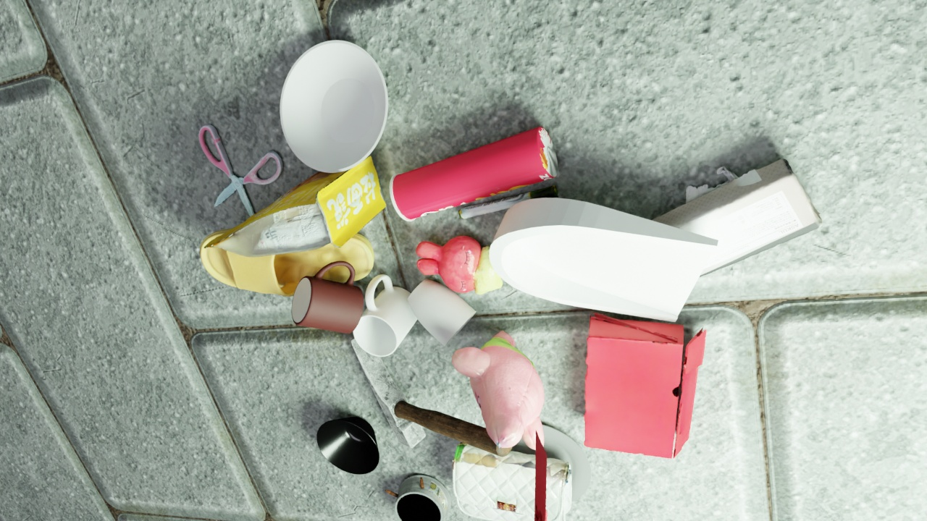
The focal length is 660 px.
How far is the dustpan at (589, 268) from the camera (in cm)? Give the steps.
Edges: (497, 229), (695, 285)
Real span: about 26.4 cm
Span in the image = sqrt((695 - 497)^2 + (285 - 229)^2) = 206 px
Depth = focal length * real span / span in the image = 660 * 26.4 / 206 = 84.6 cm
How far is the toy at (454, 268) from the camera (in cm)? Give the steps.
Edges: (416, 265), (491, 265)
Real span: about 10.9 cm
Span in the image = 491 - 416 = 75 px
Depth = focal length * real span / span in the image = 660 * 10.9 / 75 = 95.9 cm
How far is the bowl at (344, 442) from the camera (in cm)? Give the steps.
Edges: (317, 445), (377, 445)
Real span: about 10.9 cm
Span in the image = 377 - 317 = 60 px
Depth = focal length * real span / span in the image = 660 * 10.9 / 60 = 119.9 cm
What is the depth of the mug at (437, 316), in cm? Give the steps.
Edges: (415, 287), (461, 329)
Real span: about 9.5 cm
Span in the image = sqrt((461 - 415)^2 + (329 - 287)^2) = 62 px
Depth = focal length * real span / span in the image = 660 * 9.5 / 62 = 101.1 cm
